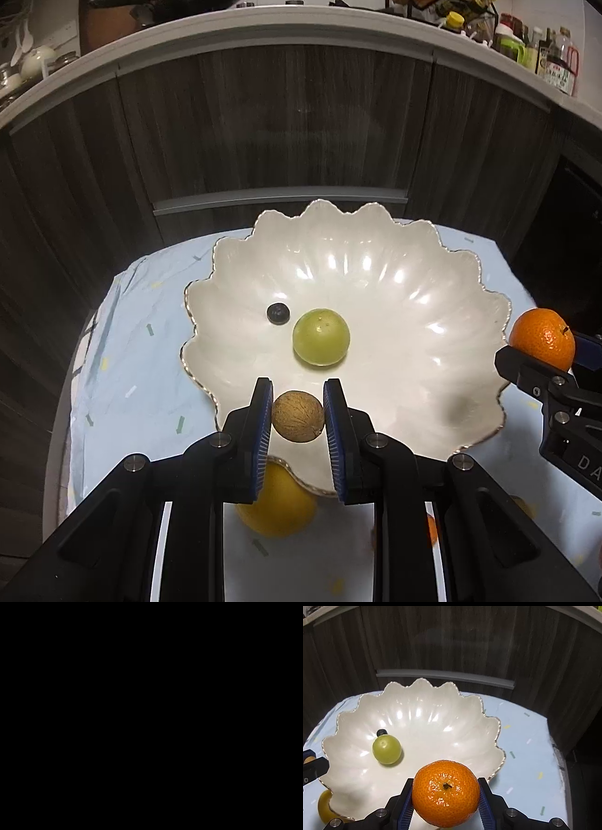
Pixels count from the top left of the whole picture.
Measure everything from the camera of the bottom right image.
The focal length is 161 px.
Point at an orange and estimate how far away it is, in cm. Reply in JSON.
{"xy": [445, 794], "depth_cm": 8.8}
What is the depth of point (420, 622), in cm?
42.6
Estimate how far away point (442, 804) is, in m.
0.086
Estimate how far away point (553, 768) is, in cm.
23.8
